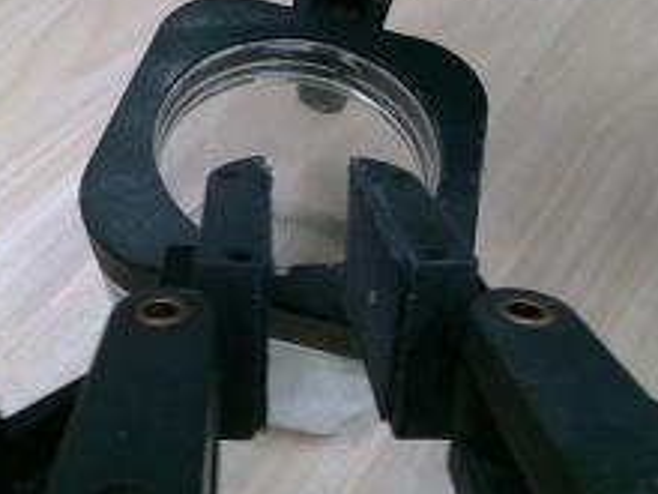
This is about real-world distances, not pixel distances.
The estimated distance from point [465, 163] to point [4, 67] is eighteen centimetres.
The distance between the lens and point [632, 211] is twenty-four centimetres.
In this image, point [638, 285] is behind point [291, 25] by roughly eight centimetres.
